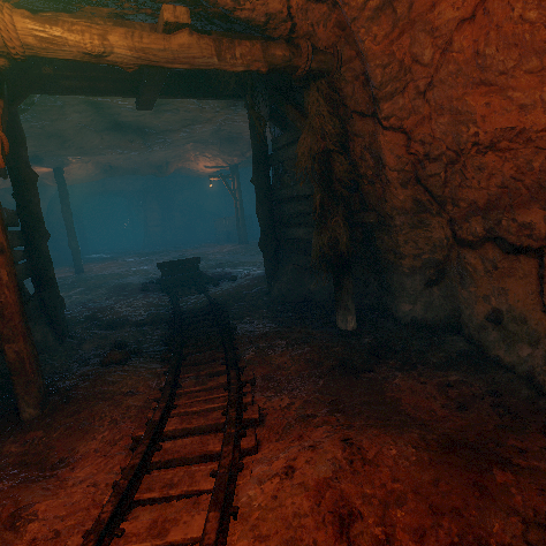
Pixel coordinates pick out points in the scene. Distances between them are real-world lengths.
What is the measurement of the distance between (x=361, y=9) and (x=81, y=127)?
956 centimetres

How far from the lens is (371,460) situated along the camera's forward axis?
8.49 ft

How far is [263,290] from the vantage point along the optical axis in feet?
28.7

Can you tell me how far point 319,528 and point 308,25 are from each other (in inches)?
207

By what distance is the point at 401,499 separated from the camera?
88.3 inches

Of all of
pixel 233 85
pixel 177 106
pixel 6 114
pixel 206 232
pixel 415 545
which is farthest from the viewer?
pixel 206 232

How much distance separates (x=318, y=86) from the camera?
16.8 ft

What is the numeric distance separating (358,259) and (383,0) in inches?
147

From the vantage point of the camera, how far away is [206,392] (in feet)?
13.4

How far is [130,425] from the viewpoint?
3772 millimetres

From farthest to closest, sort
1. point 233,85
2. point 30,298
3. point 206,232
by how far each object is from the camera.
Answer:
point 206,232
point 233,85
point 30,298

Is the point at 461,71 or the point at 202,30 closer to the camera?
the point at 461,71

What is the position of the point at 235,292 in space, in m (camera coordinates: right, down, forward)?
(-0.87, 0.45, 8.85)

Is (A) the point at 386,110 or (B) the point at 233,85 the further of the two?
(B) the point at 233,85

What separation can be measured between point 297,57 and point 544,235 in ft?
11.5

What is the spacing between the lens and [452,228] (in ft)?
14.7

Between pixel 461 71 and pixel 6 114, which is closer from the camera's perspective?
pixel 461 71

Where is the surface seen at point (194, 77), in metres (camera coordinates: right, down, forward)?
(-1.33, -3.35, 6.39)

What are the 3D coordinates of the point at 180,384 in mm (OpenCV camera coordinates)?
(-1048, 1272, 4296)

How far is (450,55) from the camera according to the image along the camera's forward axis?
12.3ft

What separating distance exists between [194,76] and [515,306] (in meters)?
6.00

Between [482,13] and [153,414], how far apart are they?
4.88 m

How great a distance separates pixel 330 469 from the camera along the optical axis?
2537 mm
